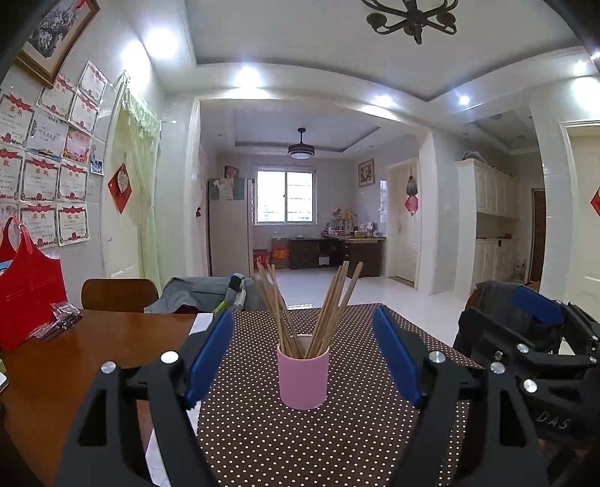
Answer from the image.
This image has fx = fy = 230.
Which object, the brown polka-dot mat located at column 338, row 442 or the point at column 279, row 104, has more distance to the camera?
point at column 279, row 104

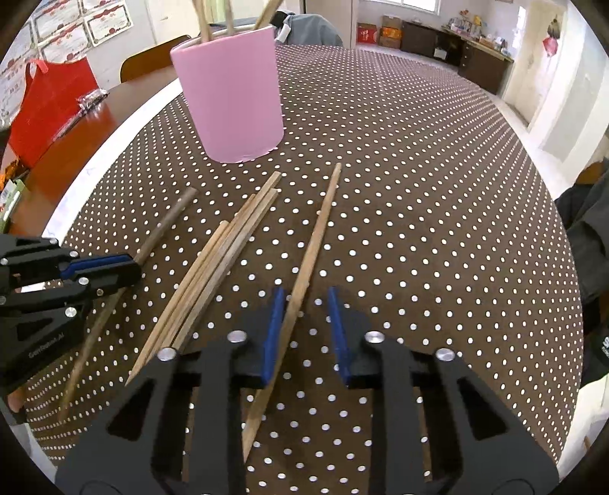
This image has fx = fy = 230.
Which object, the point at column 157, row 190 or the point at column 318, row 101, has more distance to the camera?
point at column 318, row 101

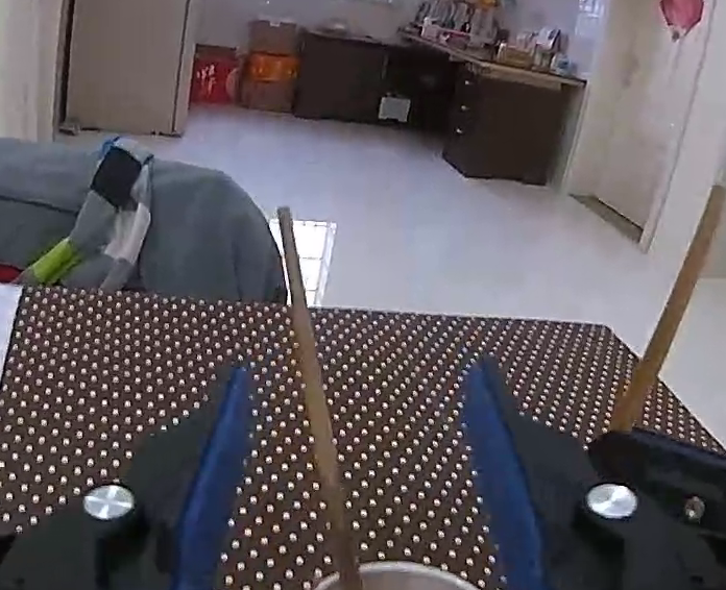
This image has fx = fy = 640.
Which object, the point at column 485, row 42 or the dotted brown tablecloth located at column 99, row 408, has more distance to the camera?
point at column 485, row 42

